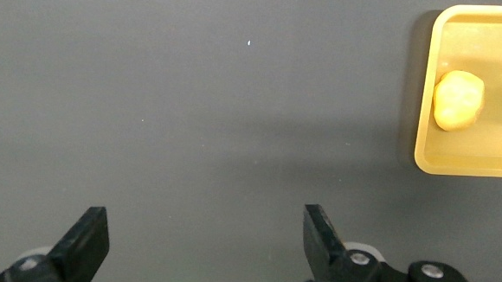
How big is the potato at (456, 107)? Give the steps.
Physical span ≈ 8.7 cm
Edge pixels: (455, 130), (460, 71)
Span in the image = √((460 - 455)² + (130 - 71)²) = 59 px
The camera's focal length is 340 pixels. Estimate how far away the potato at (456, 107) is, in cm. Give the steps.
Distance from the camera = focal length · physical span / span in the image = 340 · 8.7 / 59 = 50.1 cm
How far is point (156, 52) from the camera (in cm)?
54.3
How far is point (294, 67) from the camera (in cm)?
53.9
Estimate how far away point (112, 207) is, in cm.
60.1
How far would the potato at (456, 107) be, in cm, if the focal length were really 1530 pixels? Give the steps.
Distance from the camera = focal length · physical span / span in the image = 1530 · 8.7 / 59 = 225.6 cm
